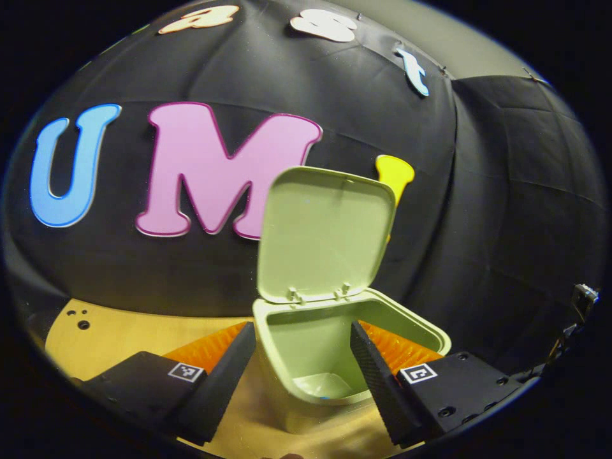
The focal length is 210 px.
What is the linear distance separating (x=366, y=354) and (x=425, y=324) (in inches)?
6.85

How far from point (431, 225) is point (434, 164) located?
0.250 m

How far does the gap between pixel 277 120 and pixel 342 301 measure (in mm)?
404

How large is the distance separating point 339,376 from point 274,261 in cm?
40.7

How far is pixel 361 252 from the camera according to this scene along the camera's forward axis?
0.292 metres

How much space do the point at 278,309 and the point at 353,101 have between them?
1.709 feet

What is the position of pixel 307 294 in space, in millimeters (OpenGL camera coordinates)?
(3, -106, -278)

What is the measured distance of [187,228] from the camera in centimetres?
36.2

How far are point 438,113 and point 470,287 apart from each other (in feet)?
2.266

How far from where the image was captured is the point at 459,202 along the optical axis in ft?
1.866

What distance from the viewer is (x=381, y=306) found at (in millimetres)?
287

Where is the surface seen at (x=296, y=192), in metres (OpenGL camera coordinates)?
(-0.010, 0.047, -0.225)

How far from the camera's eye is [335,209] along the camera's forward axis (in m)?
0.252

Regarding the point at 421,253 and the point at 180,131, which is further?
the point at 421,253

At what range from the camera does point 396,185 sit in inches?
20.58

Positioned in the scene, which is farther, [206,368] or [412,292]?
[412,292]

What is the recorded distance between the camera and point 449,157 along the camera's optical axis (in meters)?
0.576

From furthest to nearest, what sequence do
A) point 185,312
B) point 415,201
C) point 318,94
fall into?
point 415,201 > point 185,312 > point 318,94

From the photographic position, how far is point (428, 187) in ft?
1.897

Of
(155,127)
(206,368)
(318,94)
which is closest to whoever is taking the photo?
(206,368)

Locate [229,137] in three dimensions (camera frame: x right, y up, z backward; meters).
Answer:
(-0.148, 0.205, -0.340)

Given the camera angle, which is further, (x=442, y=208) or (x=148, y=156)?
(x=442, y=208)

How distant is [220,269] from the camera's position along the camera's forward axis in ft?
1.398
